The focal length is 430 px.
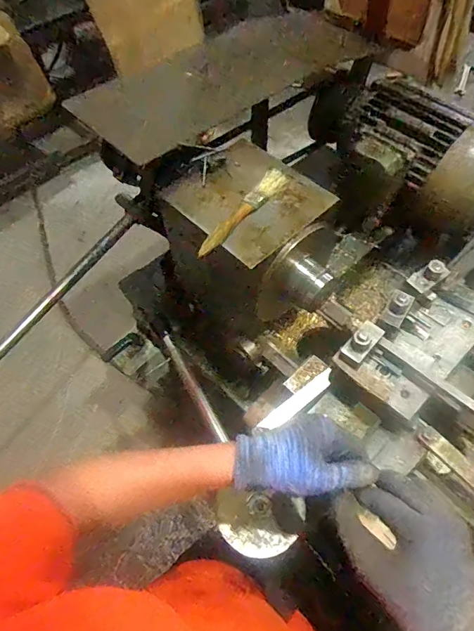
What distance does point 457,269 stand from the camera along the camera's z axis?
2.198ft

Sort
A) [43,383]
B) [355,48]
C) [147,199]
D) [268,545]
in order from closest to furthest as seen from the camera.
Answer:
[268,545], [147,199], [355,48], [43,383]

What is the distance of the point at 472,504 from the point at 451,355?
0.613ft

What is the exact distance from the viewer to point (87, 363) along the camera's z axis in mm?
1476

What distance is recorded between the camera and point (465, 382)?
1.846 ft

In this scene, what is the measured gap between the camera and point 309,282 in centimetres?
53.0

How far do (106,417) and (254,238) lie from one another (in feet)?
3.79

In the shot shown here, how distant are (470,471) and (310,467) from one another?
25.5 centimetres

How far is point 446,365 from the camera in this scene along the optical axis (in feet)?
1.70

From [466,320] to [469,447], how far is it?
6.61 inches

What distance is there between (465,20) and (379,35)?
0.16 meters

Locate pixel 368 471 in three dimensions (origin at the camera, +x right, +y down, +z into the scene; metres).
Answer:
(0.117, 0.139, 0.382)

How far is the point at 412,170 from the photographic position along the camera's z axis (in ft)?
2.18

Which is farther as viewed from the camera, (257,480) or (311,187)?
(311,187)

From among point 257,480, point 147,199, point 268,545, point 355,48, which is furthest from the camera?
point 355,48

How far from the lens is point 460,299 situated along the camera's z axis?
0.57 metres

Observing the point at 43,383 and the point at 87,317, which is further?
the point at 87,317

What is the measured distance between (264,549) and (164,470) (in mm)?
148

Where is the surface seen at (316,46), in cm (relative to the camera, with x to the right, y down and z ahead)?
(15.1, -51.0, 81.1)

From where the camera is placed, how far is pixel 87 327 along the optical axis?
190.7 cm

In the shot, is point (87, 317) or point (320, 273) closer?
point (320, 273)

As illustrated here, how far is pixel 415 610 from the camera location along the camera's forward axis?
308 mm

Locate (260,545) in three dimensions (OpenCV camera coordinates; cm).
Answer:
(2.5, 24.1, 44.8)
